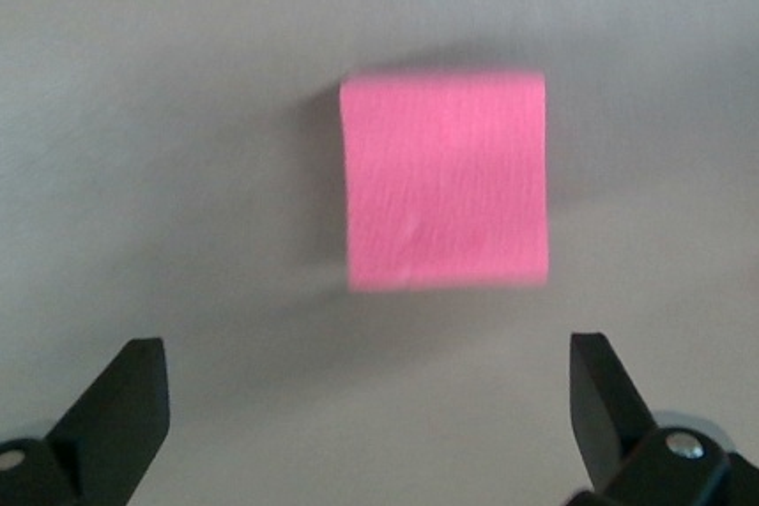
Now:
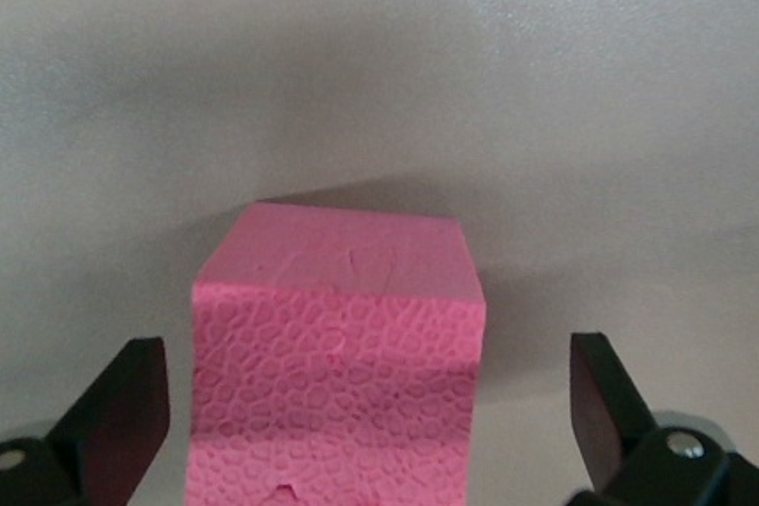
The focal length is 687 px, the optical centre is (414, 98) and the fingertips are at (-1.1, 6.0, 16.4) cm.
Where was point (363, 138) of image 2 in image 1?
[434, 23]
